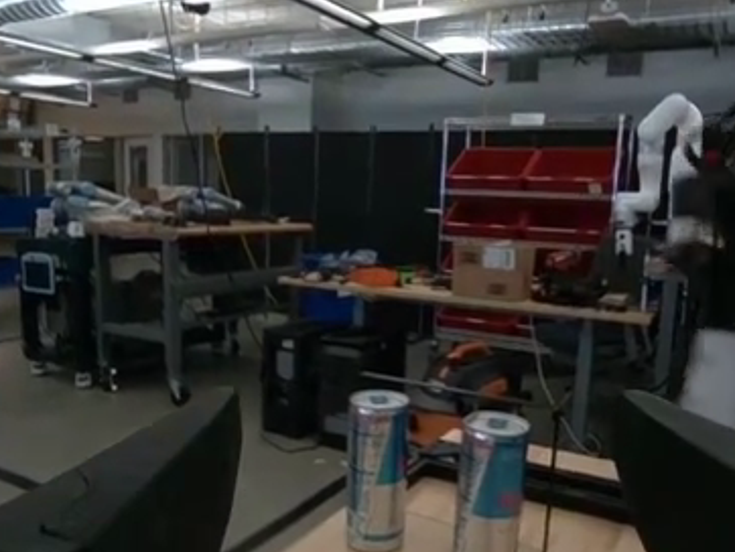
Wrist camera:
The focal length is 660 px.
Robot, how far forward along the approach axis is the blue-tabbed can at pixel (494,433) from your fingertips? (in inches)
14 in
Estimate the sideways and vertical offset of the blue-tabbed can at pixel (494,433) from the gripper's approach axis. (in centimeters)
7 cm to the right, then 21 cm down
